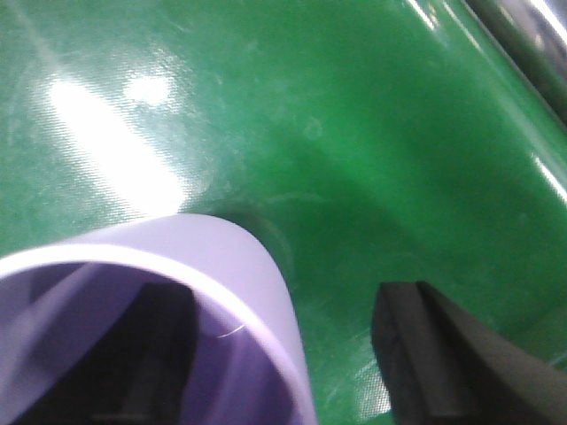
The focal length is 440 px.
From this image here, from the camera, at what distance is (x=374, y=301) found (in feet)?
0.584

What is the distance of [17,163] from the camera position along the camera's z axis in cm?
17.3

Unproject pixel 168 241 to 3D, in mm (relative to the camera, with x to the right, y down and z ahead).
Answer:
(-25, 10, 96)

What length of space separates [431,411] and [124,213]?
0.452ft

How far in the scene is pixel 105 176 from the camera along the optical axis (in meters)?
0.173

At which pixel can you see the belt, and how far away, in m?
(354,133), 0.171 m

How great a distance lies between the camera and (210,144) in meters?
0.171

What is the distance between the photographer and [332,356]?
0.594 ft

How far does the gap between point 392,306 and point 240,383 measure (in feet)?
0.266

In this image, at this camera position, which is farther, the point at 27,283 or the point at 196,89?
the point at 196,89

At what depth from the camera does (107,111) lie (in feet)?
0.558

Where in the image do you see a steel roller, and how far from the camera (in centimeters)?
[523,27], 16.8 centimeters

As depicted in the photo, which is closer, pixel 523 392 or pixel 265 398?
pixel 523 392

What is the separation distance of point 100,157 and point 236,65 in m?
0.064

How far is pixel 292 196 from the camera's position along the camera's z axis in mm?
173

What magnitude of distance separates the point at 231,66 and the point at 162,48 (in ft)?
0.088

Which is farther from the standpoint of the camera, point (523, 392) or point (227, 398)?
point (227, 398)

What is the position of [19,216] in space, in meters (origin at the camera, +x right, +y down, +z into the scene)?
(-0.104, 0.008, 0.175)

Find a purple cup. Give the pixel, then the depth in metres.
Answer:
[222, 257], 0.103 metres

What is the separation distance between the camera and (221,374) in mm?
165
